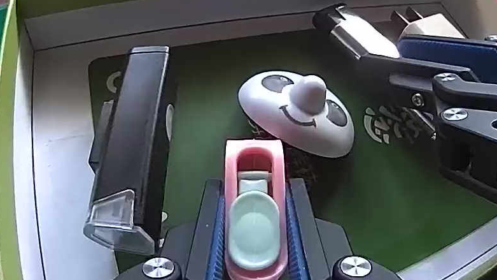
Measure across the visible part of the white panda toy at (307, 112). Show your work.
Physical span ~ 4.3 cm
Endpoints: (247, 80), (354, 138)
Span in the image = sqrt((354 - 247)**2 + (138 - 80)**2) = 122 px
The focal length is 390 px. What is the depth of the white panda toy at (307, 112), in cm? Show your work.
Depth = focal length * physical span / span in the image = 390 * 4.3 / 122 = 13.7 cm
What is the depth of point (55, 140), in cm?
13.4
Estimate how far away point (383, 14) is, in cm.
20.8
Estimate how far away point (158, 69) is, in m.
0.13
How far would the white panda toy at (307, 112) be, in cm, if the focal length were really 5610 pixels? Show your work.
Depth = focal length * physical span / span in the image = 5610 * 4.3 / 122 = 197.7 cm
